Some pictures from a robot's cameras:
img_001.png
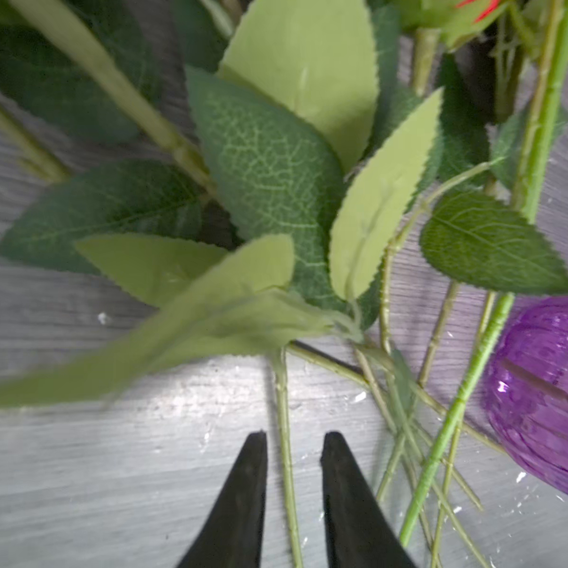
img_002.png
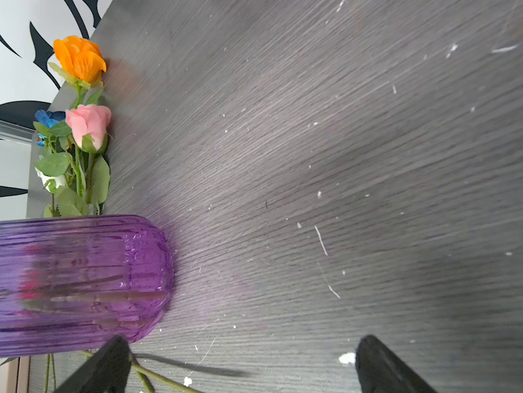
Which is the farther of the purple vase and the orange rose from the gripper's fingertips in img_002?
The orange rose
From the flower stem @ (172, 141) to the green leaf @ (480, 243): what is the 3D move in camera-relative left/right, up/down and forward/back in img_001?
Right 8.8 centimeters / down 2.1 centimeters / forward 2.3 centimeters
